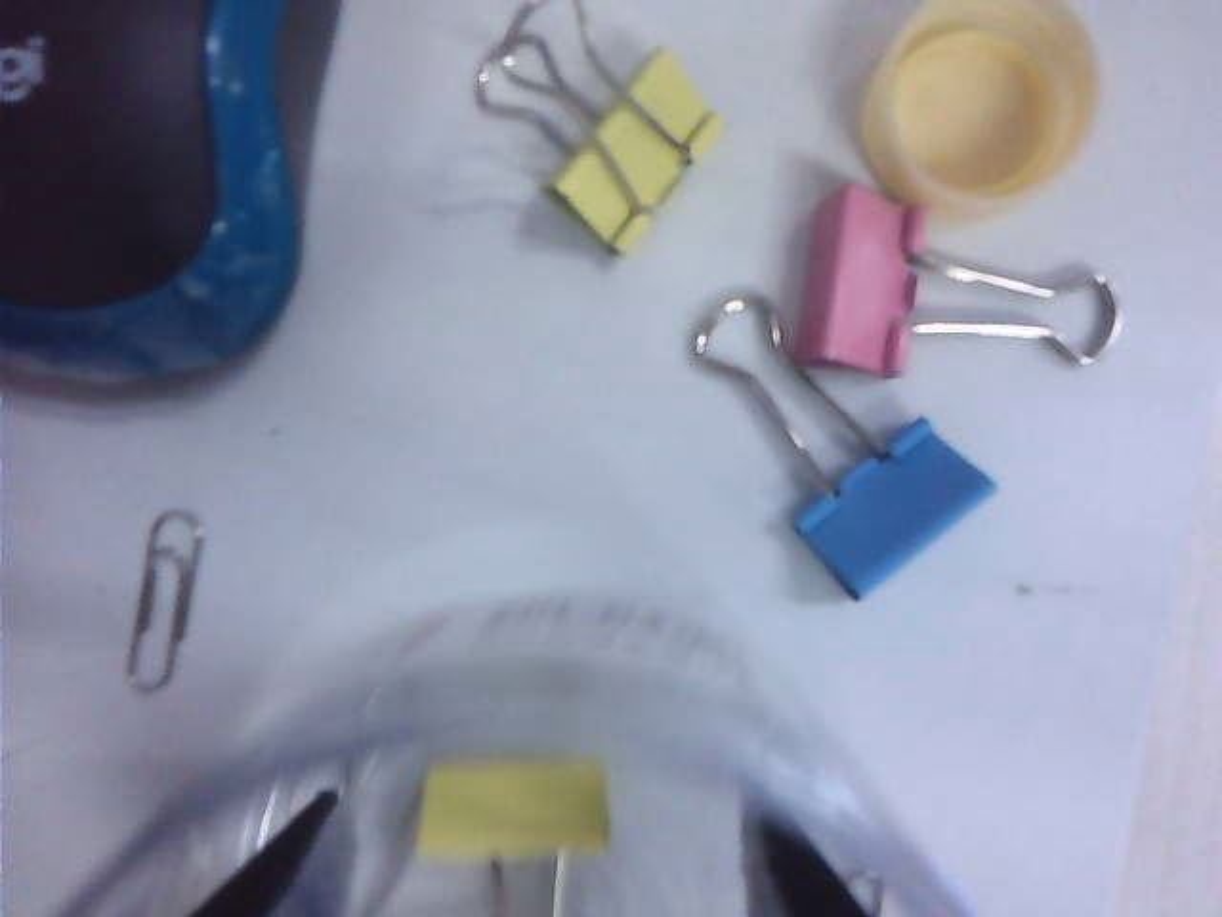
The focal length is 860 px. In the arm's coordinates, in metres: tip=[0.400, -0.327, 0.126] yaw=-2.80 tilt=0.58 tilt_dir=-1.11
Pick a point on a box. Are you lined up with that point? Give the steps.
Box: at (575, 660)
Spot straight below the gripper: (587, 723)
Offset right in the picture ~ -0.002 m
Offset up in the picture ~ 0.009 m
Picture right, in the arm's axes = (cos(yaw), sin(yaw)) = (cos(-2.80), sin(-2.80)) = (-0.942, -0.335)
Picture up, in the arm's axes = (-sin(yaw), cos(yaw)) = (0.335, -0.942)
Move = offset right * picture right + offset up * picture up = -0.002 * (-0.942, -0.335) + 0.009 * (0.335, -0.942) = (0.005, -0.008) m
Target = tip + move = (0.400, -0.327) + (0.005, -0.008) = (0.405, -0.335) m
Length of the move = sqrt(0.005**2 + (-0.008)**2) = 0.009 m
Lined up (within 0.02 m)? 0.009 < 0.02, so yes
